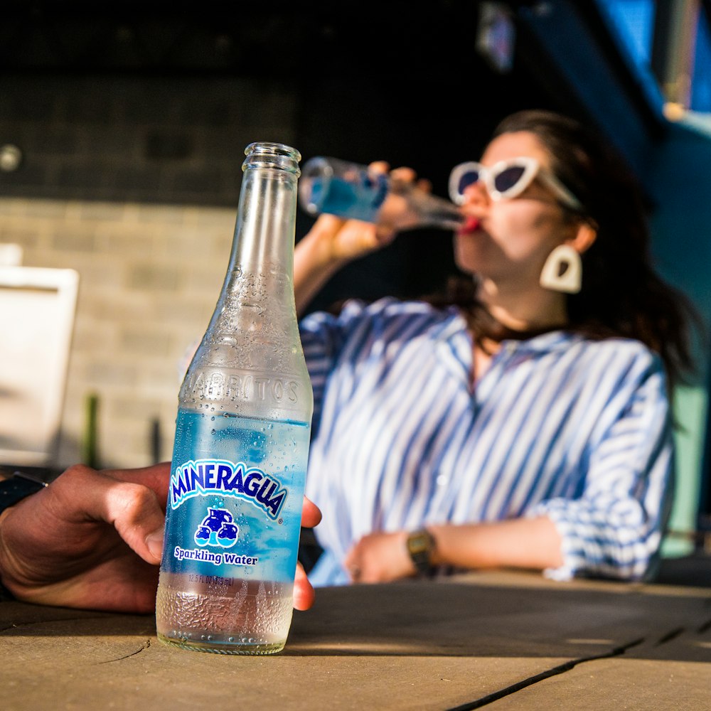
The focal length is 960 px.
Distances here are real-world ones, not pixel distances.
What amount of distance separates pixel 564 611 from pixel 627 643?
0.22 meters

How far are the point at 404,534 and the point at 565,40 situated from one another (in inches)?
170

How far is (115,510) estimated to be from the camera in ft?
2.59

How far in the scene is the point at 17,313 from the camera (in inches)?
192

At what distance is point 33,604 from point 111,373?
4379 millimetres

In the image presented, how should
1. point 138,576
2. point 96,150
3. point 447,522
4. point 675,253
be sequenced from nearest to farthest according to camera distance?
1. point 138,576
2. point 447,522
3. point 96,150
4. point 675,253

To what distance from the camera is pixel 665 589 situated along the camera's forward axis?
1.77 metres

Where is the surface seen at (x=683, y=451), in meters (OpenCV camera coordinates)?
(2.57, 0.75, 7.55)

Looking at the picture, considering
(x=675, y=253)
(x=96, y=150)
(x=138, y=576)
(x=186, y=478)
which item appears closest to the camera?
(x=186, y=478)

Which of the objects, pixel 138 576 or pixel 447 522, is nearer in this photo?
pixel 138 576

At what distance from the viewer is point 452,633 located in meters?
0.98

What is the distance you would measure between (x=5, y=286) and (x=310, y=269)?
327cm

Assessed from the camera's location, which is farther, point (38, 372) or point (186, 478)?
point (38, 372)

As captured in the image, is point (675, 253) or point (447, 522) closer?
point (447, 522)

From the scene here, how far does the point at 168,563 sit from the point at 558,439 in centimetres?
131

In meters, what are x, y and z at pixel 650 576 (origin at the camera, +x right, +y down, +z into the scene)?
(0.56, 0.42, 1.84)

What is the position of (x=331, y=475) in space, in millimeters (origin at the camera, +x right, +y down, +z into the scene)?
(-51, 256, 2062)

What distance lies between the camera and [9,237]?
5418 mm

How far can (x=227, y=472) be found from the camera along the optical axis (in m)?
0.73

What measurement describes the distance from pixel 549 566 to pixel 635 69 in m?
5.80

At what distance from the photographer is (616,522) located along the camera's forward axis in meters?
1.72

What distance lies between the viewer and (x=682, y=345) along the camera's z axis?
229 cm

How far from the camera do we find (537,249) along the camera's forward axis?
211 cm
